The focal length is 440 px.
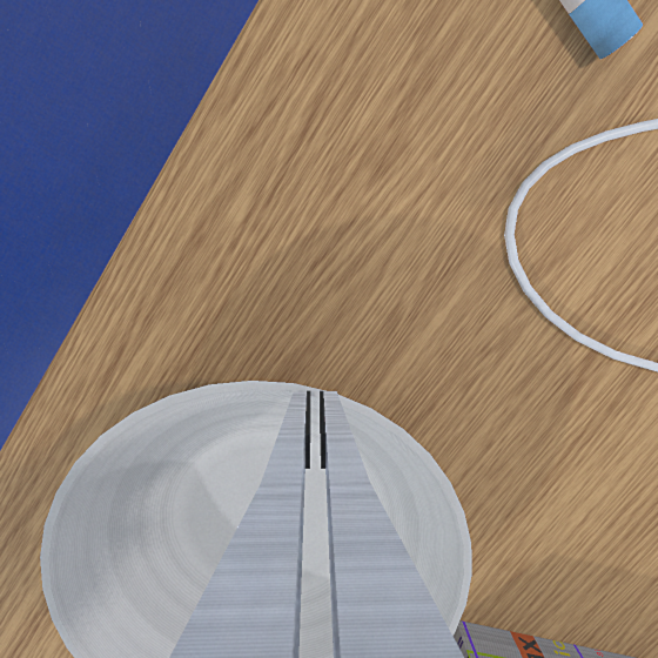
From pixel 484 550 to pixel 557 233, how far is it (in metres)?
0.15

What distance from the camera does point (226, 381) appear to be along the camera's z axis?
0.19 m

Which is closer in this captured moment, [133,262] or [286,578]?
[286,578]

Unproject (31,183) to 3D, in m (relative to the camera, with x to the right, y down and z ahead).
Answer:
(-0.588, -0.286, 0.868)

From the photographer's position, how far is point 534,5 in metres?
0.16

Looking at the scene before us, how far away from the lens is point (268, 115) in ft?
0.53

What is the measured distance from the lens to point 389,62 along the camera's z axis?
0.523 feet

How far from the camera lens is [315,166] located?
167mm

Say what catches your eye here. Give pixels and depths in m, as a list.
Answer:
- bowl (190,502): 0.194 m

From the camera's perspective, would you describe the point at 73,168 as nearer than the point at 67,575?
No

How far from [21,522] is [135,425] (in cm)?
10.2

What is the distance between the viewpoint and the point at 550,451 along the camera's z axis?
20.0 centimetres

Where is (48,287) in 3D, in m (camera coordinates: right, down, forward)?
(-0.584, -0.087, 0.917)

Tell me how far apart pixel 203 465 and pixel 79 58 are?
0.94 m

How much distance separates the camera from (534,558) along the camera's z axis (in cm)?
21.4

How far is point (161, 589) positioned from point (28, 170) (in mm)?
944

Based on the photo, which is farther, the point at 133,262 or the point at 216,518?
the point at 216,518

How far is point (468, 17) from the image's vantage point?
0.515 feet
